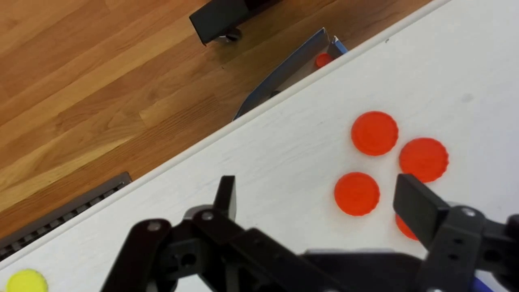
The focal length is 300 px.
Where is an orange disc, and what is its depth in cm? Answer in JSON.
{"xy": [424, 155], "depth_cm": 20.8}
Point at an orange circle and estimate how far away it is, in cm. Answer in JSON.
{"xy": [355, 192], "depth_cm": 21.5}
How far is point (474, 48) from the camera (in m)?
0.203
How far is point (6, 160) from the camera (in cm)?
95.4
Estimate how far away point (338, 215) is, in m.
0.221
